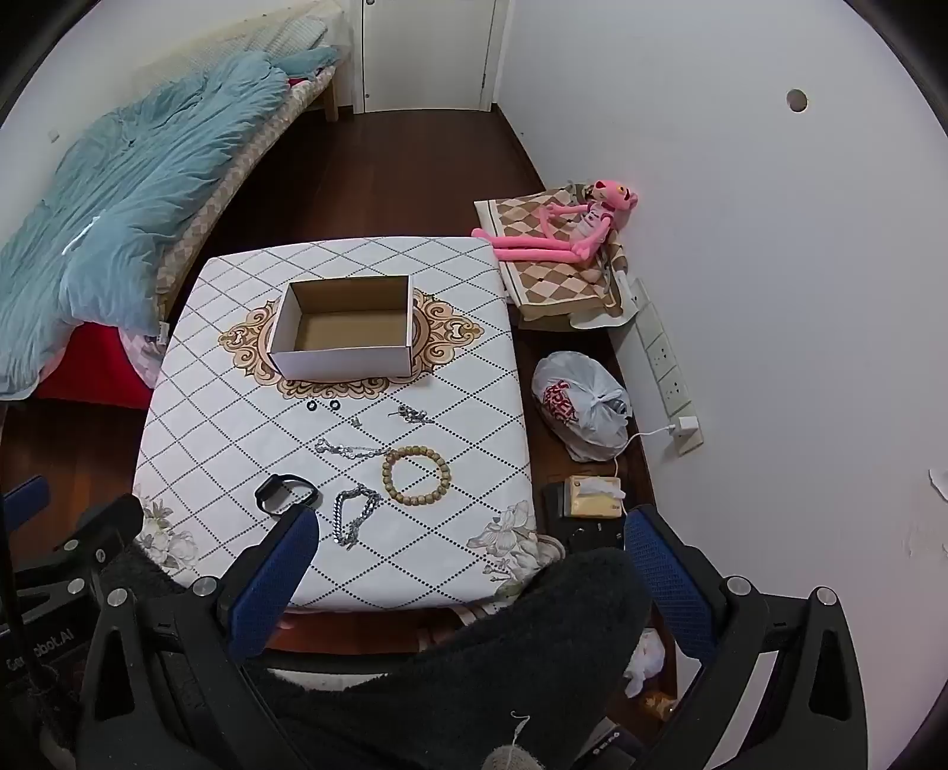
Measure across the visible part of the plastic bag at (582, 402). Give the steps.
Physical size ≈ 30.6 cm
Edges: (550, 355), (618, 453)
Apparent size = √((618 - 550)² + (453 - 355)²) = 119 px
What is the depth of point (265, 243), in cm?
117.4
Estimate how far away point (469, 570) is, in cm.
37.9
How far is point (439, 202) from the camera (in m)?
1.36
